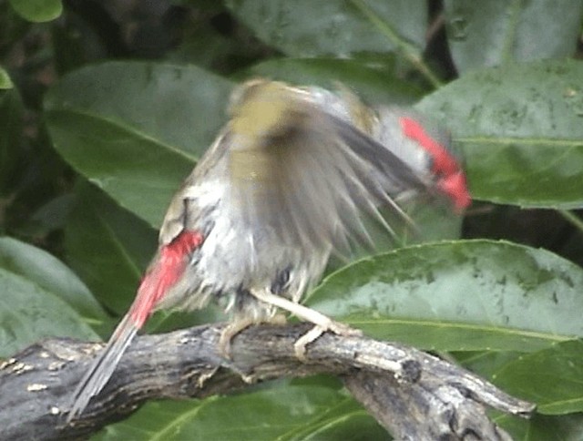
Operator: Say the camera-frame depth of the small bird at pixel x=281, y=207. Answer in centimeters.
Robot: 44.7
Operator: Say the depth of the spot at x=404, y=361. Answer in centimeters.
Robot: 46.1
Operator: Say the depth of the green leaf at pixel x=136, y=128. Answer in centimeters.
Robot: 62.0
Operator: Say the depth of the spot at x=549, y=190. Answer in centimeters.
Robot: 54.4
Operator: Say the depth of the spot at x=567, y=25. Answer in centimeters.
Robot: 61.5
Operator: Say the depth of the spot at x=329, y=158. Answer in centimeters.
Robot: 44.4
